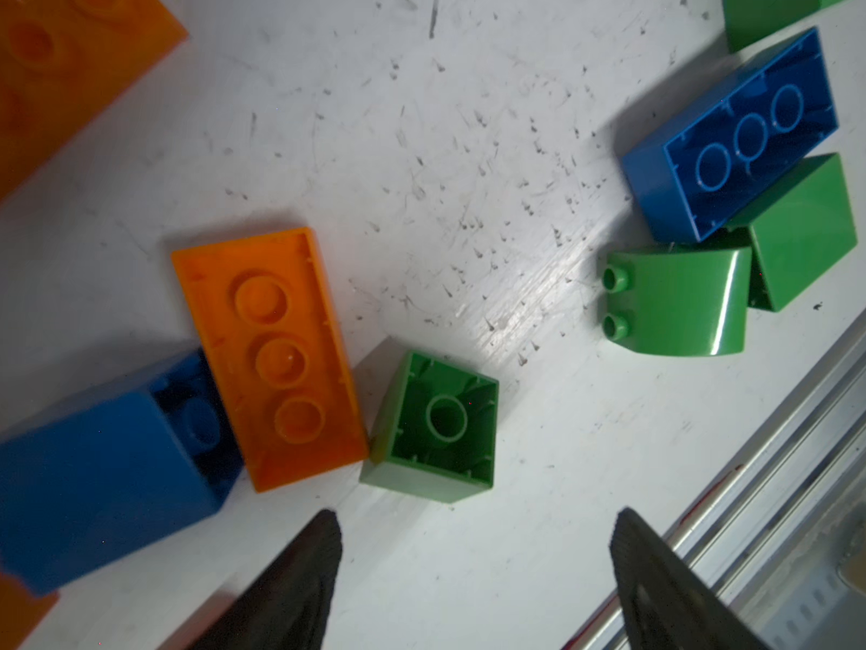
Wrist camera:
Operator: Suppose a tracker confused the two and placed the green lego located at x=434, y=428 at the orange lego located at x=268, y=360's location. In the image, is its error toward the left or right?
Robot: left
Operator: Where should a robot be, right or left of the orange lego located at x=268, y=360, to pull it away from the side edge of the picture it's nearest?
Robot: right
